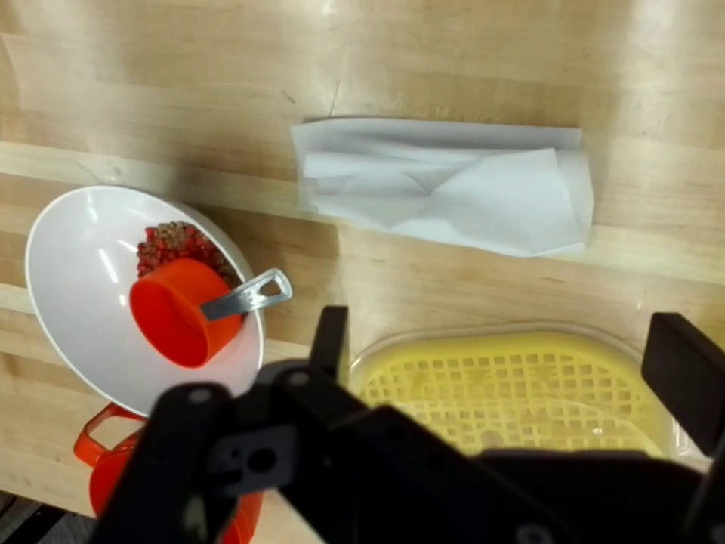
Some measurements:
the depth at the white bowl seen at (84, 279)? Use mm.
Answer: roughly 418 mm
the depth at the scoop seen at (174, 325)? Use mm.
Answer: roughly 424 mm
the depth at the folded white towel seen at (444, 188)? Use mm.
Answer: roughly 328 mm
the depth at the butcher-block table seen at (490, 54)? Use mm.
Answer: roughly 310 mm
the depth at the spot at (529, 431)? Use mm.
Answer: roughly 381 mm
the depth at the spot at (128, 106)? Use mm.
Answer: roughly 399 mm
